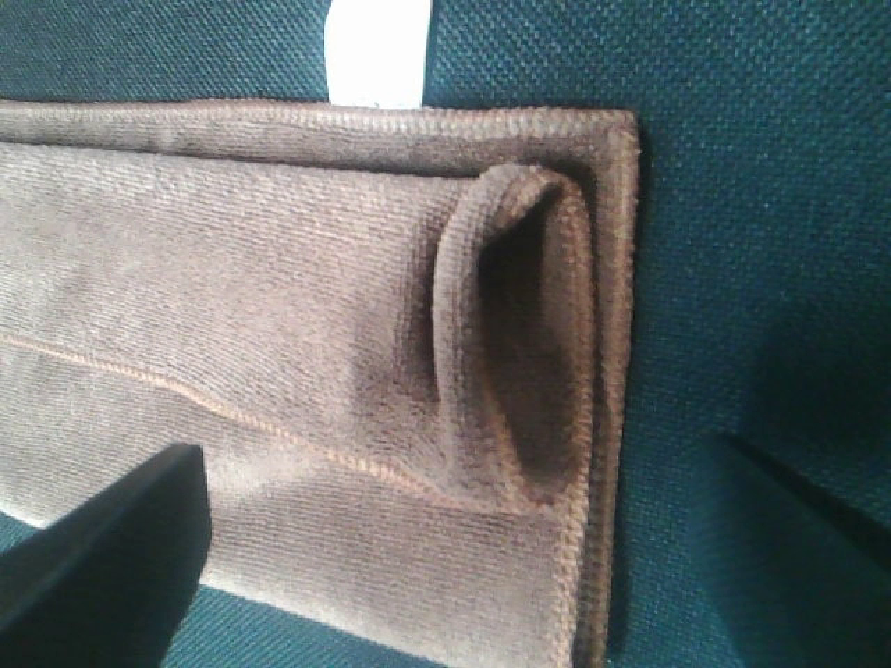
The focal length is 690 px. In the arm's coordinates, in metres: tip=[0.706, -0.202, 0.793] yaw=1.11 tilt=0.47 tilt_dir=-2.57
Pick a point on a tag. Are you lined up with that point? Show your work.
Tag: pixel (379, 49)
Spot straight below the gripper: (465, 473)
Error right in the picture ≈ -0.028 m
Error up in the picture ≈ 0.082 m
Picture right, in the arm's axes = (cos(yaw), sin(yaw)) = (cos(1.11), sin(1.11)) = (0.445, 0.896)
Picture up, in the arm's axes = (-sin(yaw), cos(yaw)) = (-0.896, 0.445)
Move = error right · picture right + error up · picture up = -0.028 · (0.445, 0.896) + 0.082 · (-0.896, 0.445) = (-0.086, 0.011) m
Target = tip + move = (0.706, -0.202) + (-0.086, 0.011) = (0.620, -0.191) m
Distance to move = √((-0.086)² + 0.011²) = 0.087 m
Lined up (within 0.02 m)? 0.087 ≥ 0.02, so no
